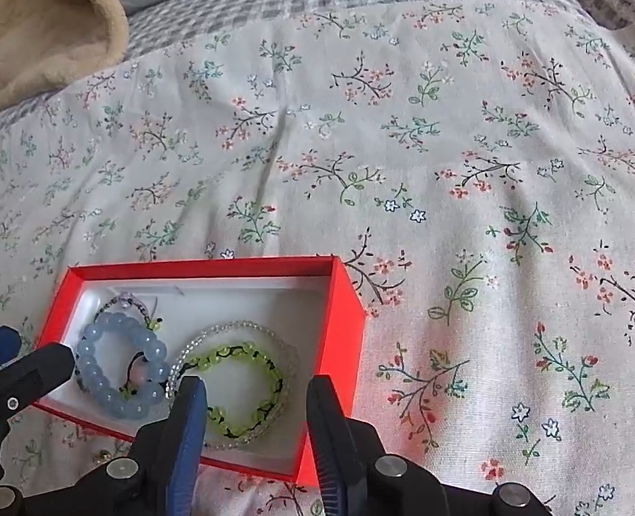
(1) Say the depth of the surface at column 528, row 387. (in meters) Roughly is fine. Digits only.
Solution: 0.18
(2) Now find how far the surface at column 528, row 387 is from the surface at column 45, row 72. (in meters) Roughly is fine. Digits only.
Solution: 0.66
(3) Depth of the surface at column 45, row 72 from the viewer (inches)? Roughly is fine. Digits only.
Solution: 18
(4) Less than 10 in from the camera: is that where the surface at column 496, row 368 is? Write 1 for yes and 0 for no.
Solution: 1
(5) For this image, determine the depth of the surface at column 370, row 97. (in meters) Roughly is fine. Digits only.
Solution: 0.35
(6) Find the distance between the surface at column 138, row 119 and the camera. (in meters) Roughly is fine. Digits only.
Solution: 0.42
